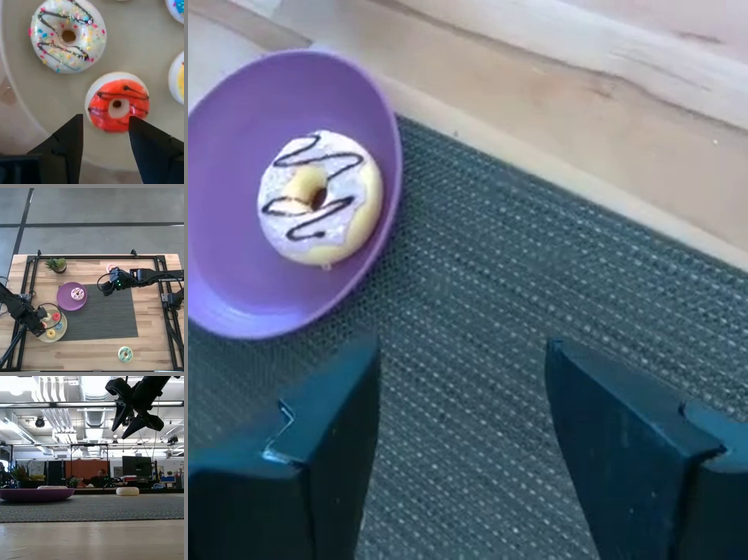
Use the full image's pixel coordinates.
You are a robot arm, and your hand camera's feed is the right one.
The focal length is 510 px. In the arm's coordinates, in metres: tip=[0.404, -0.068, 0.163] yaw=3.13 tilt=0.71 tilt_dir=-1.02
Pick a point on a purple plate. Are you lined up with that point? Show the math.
Purple plate: pixel (226, 267)
Where the gripper would land, going straight down: (585, 384)
Gap right in the image ≈ -0.233 m
Gap up in the image ≈ 0.081 m
Image right, in the arm's axes = (cos(yaw), sin(yaw)) = (cos(3.13), sin(3.13)) = (-1.000, 0.012)
Image up, in the arm's axes = (-sin(yaw), cos(yaw)) = (-0.012, -1.000)
Move = gap right × image right + gap up × image up = -0.233 × (-1.000, 0.012) + 0.081 × (-0.012, -1.000) = (0.232, -0.084) m
Target = tip + move = (0.404, -0.068) + (0.232, -0.084) = (0.636, -0.152) m
Distance to move = √(0.232² + (-0.084)²) = 0.247 m
Lined up (within 0.02 m)? 0.247 ≥ 0.02, so no
